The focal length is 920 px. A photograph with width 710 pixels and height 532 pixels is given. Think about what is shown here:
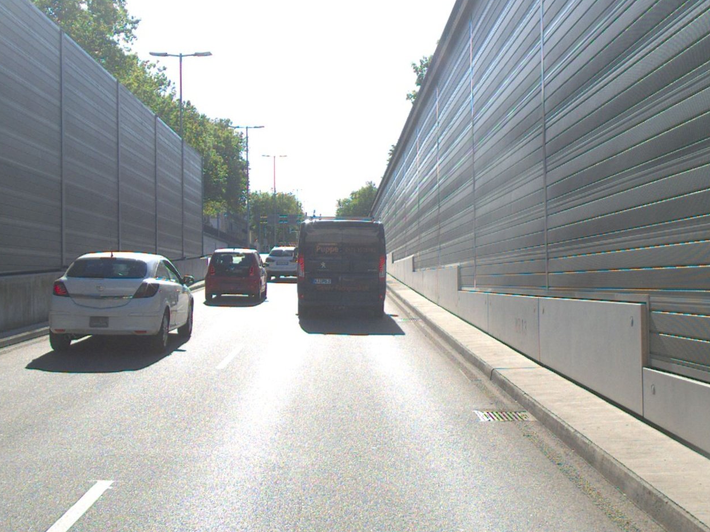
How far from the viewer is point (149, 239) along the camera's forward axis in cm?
2800

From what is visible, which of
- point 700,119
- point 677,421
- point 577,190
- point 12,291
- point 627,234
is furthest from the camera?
point 12,291

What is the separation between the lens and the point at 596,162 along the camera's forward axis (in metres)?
9.31

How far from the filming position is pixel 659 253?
24.6ft

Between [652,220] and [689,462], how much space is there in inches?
88.4

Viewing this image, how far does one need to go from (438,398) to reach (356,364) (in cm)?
287

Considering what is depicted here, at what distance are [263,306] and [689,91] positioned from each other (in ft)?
60.9

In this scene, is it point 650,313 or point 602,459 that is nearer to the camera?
point 602,459

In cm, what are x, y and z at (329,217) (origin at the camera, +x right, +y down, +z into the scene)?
(-60, -110, 2162)

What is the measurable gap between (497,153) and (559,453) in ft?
28.1

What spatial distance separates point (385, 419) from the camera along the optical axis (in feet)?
28.5

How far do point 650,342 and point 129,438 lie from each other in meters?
4.38

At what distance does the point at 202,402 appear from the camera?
9348mm

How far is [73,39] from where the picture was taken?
20122 millimetres

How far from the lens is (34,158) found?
57.1ft

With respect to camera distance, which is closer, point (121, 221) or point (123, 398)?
point (123, 398)

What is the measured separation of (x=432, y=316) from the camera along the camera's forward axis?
64.4 feet

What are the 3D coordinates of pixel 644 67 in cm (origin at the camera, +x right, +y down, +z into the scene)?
(246, -161, 784)

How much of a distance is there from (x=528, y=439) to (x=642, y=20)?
3.53m

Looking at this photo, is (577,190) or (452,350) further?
(452,350)

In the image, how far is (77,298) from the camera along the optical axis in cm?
1285

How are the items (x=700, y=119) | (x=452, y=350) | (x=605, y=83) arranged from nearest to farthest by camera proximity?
(x=700, y=119), (x=605, y=83), (x=452, y=350)

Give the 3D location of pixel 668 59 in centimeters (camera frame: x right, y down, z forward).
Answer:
(248, -156, 730)
